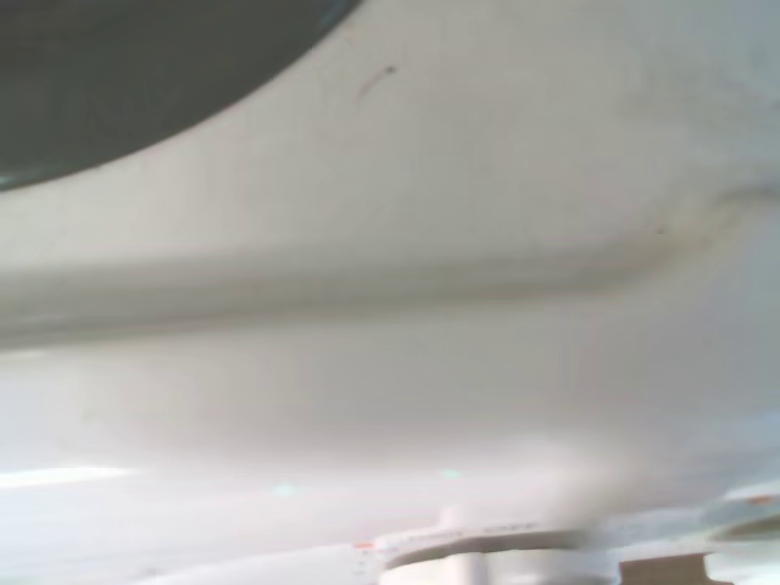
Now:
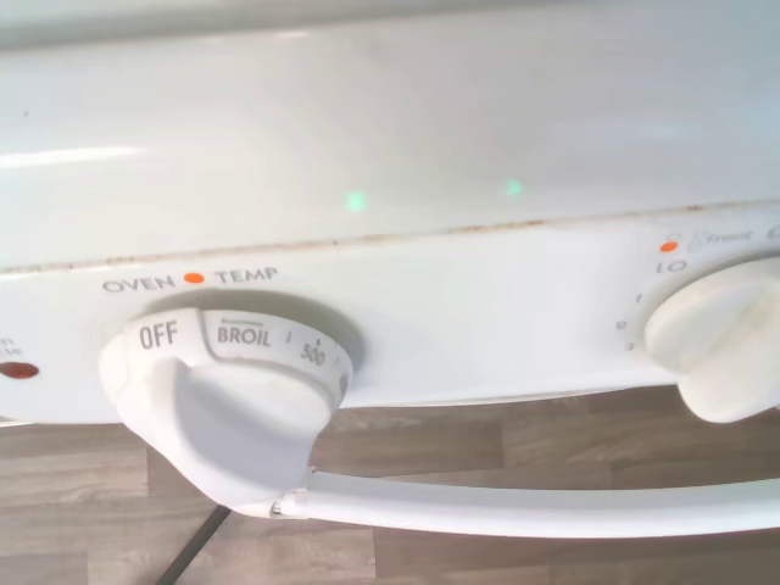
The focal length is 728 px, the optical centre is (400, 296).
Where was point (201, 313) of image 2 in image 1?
out of view
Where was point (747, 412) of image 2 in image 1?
out of view
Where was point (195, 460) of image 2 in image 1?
out of view
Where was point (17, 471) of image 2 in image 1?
out of view
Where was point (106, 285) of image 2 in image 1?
out of view
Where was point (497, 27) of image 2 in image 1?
[17, 377]
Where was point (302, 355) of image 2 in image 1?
out of view
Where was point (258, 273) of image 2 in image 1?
out of view
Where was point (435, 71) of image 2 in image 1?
out of view
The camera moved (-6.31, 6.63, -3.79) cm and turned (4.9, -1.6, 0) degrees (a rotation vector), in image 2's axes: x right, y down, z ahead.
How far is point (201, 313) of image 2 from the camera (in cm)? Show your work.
Match in image 1: out of view, so can't triangulate
Depth by eye ≈ 15.8 cm
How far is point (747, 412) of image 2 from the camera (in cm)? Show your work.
Match in image 1: out of view, so can't triangulate
Depth by eye ≈ 18.4 cm
